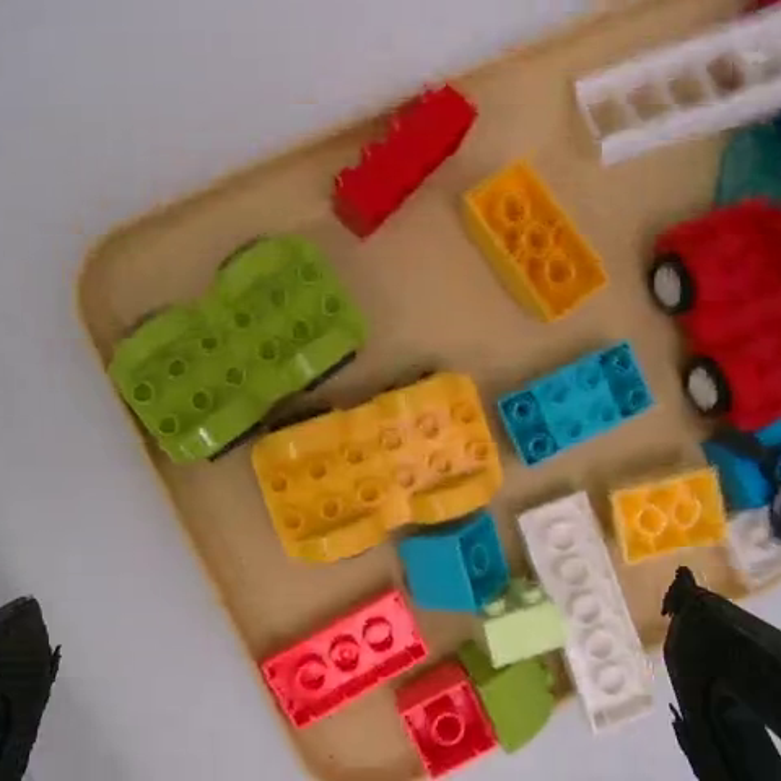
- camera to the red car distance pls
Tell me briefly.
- It's roughly 27.2 centimeters from the lens.
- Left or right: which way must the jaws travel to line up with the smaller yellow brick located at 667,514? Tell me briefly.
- From what I can see, right.
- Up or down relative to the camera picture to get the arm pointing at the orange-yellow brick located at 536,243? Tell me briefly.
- Up in the wrist-cam view.
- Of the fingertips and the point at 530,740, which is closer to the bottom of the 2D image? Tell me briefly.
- The point at 530,740 is closer to the bottom edge than the fingertips.
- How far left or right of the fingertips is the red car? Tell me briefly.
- About 16.9 centimeters right.
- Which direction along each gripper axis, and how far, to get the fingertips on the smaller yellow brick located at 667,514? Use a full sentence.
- The gripper should go 13.3 centimeters right, 9.2 centimeters down and 15.0 centimeters forward.
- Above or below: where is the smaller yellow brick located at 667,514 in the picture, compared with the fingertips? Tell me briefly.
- The smaller yellow brick located at 667,514 appears above the fingertips in the picture.
